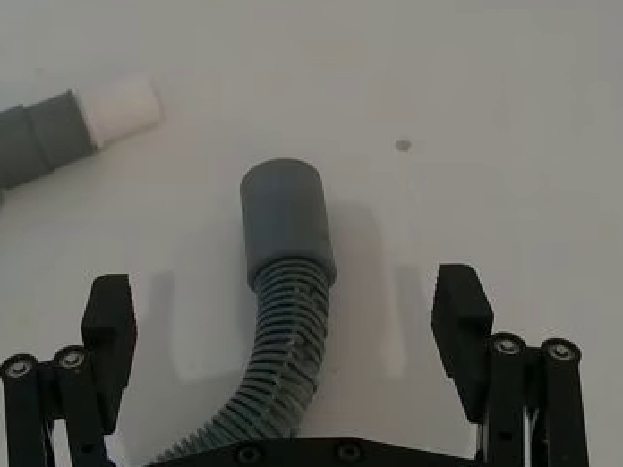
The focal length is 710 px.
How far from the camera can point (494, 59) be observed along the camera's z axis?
0.272 meters

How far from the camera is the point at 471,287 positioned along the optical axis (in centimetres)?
17.1

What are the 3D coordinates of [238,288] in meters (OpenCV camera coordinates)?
(-0.023, 0.017, 0.222)

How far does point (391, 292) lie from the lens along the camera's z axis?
219 millimetres

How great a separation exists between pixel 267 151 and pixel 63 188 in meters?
0.074

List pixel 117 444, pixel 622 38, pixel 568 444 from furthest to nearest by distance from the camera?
1. pixel 622 38
2. pixel 117 444
3. pixel 568 444

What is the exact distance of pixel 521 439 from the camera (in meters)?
0.137

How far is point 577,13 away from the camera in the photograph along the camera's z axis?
0.936ft

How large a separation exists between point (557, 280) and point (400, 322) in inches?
1.99

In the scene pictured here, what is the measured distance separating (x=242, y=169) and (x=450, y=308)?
0.104m

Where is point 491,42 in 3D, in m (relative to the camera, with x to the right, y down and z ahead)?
(0.070, -0.075, 0.277)

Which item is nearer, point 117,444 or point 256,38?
point 117,444

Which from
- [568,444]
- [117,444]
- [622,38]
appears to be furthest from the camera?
[622,38]

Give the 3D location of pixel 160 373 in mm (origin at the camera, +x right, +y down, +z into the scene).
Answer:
(-45, 42, 208)

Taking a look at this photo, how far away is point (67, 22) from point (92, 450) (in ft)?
0.709

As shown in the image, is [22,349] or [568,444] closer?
[568,444]

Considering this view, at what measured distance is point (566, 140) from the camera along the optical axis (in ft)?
0.819

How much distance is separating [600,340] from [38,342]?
0.551 feet

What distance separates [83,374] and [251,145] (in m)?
0.126

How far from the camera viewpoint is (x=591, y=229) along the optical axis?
0.754ft

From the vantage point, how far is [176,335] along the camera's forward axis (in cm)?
21.4

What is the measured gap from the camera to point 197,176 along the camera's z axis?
0.245 meters

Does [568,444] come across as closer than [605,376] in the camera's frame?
Yes
